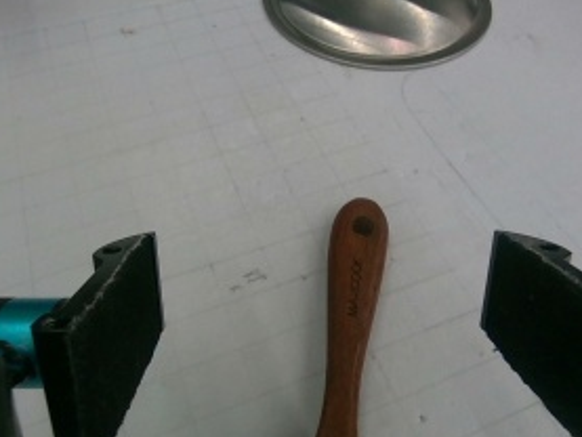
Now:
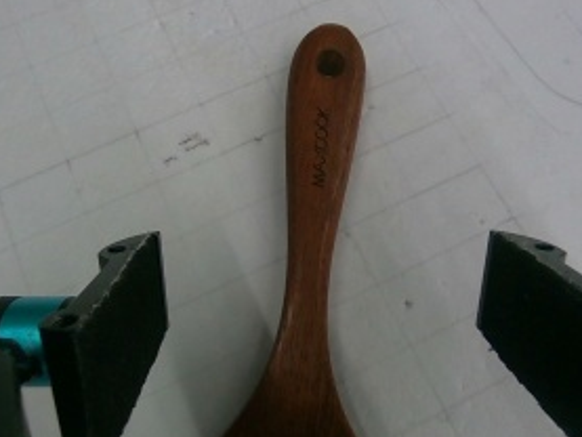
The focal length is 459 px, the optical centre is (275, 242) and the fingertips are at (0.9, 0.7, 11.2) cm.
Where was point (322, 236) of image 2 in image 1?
[355, 355]
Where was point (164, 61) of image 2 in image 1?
[236, 215]
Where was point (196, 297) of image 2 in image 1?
[248, 399]
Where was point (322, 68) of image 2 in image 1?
[357, 229]
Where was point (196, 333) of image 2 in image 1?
[245, 430]
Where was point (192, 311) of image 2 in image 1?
[244, 411]
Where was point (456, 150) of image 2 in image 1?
[459, 296]
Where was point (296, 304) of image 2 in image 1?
[334, 407]
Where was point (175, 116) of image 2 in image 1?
[241, 255]
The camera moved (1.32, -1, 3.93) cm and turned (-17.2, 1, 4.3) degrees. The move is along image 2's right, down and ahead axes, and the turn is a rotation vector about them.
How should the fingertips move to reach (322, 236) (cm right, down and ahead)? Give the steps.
Same point in image 1: (355, 355)
Lens distortion: small
Without the rotation = (355, 355) rotated by (17.2, -1, -4.3) degrees = (348, 209)
Parallax in y = 209 - 236 = -27 px
Pixels from centre = 209 - 242 = -33 px
Depth = (focal length * move down - pixels from centre * move ahead) / parallax = (459 * (-1) - (-33) * 3.93) / (-27) = (-459 - (-129.69)) / (-27) = -329.31 / (-27) = 12.2 cm
Right of the camera = (x - centre x) * depth / focal length = (322 - 275) * 12.2 / 459 = 1.2 cm
Down from the camera = (y - centre y) * depth / focal length = (236 - 242) * 12.2 / 459 = -0.2 cm
Offset = (right, down, depth) - fingertips = (1.2, -0.2, 12.2) - (0.9, 0.7, 11.2) = (0.3, -0.9, 1.0) cm
If I closed now, would that point be between the fingertips? maybe
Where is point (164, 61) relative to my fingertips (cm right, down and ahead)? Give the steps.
Same point in image 1: (236, 215)
Lens distortion: small
Without the rotation = (236, 215) rotated by (17.2, -1, -4.3) degrees = (218, 73)
Parallax in x = 218 - 164 = 54 px
Pixels from centre = 218 - 275 = -57 px
Depth = (focal length * move right - pixels from centre * move ahead) / parallax = (459 * 1.32 - (-57) * 3.93) / 54 = (605.88 - (-224.01)) / 54 = 829.89 / 54 = 15.4 cm
Right of the camera = (x - centre x) * depth / focal length = (164 - 275) * 15.4 / 459 = -3.7 cm
Down from the camera = (y - centre y) * depth / focal length = (61 - 242) * 15.4 / 459 = -6.1 cm
Offset = (right, down, depth) - fingertips = (-3.7, -6.1, 15.4) - (0.9, 0.7, 11.2) = (-4.6, -6.8, 4.2) cm
If I closed now, would that point be between the fingertips? no
